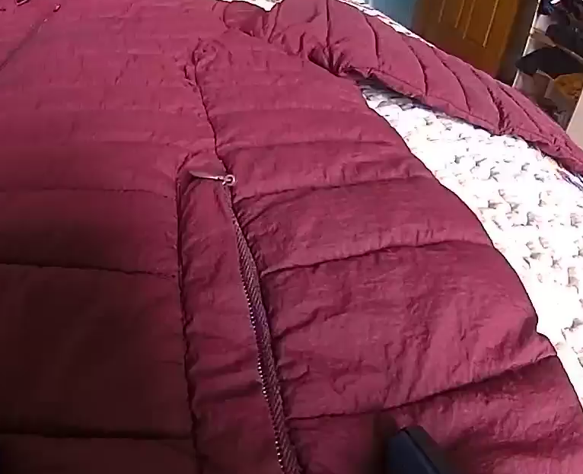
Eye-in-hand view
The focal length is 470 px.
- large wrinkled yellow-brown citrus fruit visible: No
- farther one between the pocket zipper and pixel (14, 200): pixel (14, 200)
